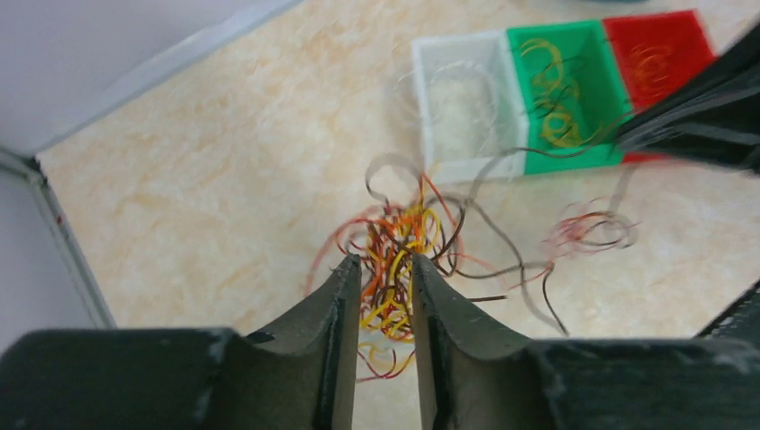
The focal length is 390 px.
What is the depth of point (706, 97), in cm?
22.6
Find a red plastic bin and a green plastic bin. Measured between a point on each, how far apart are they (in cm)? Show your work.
Red plastic bin: at (660, 45), depth ≈ 50.7 cm
Green plastic bin: at (592, 94), depth ≈ 49.2 cm
Offset in the image plane ≈ 12.2 cm
Depth offset = 50.7 - 49.2 = 1.5 cm
Distance = √(offset in the image plane² + depth offset²) = √(12.2² + 1.5²) = 12.3 cm
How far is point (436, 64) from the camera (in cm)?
51.0
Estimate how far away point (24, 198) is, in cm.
54.2
